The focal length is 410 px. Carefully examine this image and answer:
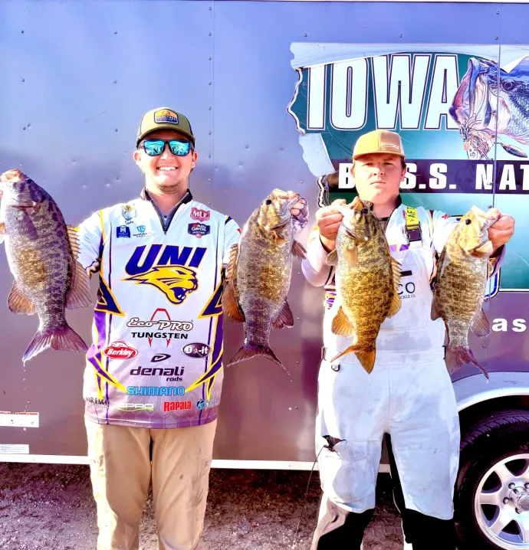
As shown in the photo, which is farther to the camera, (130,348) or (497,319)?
(497,319)

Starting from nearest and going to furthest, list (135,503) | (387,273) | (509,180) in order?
(387,273) → (135,503) → (509,180)

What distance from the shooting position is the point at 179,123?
92.8 inches

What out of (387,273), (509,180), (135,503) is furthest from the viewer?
(509,180)

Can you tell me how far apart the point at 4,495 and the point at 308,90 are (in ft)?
13.5

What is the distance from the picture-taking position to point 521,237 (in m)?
2.79

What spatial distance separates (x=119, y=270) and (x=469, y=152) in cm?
240

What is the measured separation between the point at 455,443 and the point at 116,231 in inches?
89.6

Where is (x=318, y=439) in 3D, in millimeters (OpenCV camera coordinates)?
(315, 958, 2365)

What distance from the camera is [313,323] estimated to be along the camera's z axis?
9.56 feet

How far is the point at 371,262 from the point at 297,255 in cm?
36

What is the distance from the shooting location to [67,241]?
6.70 ft

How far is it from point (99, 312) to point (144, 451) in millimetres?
837

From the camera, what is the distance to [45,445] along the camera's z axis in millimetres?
2961

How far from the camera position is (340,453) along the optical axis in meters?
2.27

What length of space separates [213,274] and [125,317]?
0.55 metres

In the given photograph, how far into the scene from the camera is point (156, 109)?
8.52 ft

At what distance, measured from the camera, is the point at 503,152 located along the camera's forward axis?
276 cm

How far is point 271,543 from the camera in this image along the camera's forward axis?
3064 millimetres

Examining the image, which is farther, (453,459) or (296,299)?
(296,299)

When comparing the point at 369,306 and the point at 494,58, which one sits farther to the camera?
the point at 494,58

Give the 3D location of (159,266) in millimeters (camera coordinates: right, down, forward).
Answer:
(-591, -49, 2275)

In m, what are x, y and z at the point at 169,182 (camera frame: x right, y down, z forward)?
(-0.54, -0.53, 2.31)
